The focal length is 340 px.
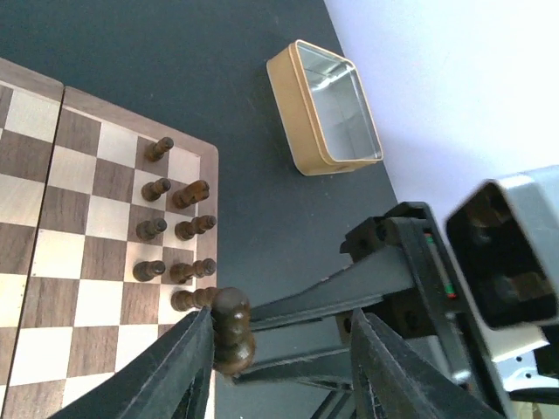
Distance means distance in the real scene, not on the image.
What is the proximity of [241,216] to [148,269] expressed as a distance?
15.5 centimetres

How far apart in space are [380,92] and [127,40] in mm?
571

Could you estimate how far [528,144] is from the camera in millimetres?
622

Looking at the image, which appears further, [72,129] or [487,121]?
[487,121]

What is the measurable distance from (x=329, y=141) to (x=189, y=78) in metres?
0.279

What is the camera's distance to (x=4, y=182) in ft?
0.694

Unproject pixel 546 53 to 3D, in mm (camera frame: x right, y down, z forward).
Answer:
(453, -270, 580)

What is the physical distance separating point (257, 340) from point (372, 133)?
40.5 cm

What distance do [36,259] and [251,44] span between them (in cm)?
40.1

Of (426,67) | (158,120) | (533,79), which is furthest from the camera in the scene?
(426,67)

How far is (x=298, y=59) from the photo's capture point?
46.2 cm

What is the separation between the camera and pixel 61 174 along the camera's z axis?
0.778 ft

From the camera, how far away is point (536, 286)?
0.307 ft

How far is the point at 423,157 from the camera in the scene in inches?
28.93

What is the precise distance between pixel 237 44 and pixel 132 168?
273 millimetres

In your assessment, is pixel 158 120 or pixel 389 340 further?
pixel 158 120

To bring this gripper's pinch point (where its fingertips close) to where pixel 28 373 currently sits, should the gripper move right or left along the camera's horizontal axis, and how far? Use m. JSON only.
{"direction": "left", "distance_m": 0.147}

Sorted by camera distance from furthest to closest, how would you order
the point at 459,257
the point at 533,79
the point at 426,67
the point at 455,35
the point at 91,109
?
the point at 426,67 > the point at 455,35 > the point at 533,79 > the point at 91,109 > the point at 459,257

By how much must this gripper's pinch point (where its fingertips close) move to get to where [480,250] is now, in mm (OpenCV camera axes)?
(65, -20, 16)

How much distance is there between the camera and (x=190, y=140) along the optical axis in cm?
33.0

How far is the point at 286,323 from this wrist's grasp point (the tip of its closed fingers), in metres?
0.038

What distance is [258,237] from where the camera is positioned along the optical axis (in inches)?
15.69

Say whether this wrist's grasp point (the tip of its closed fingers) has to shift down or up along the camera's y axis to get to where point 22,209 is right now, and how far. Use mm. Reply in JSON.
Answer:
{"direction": "up", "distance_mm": 35}

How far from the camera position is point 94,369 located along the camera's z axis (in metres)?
0.223

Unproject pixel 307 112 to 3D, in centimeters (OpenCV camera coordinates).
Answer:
(3.5, -13.5, 46.4)

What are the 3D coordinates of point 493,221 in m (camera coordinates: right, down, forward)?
(0.064, 0.003, 0.102)

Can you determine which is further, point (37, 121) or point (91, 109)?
point (91, 109)
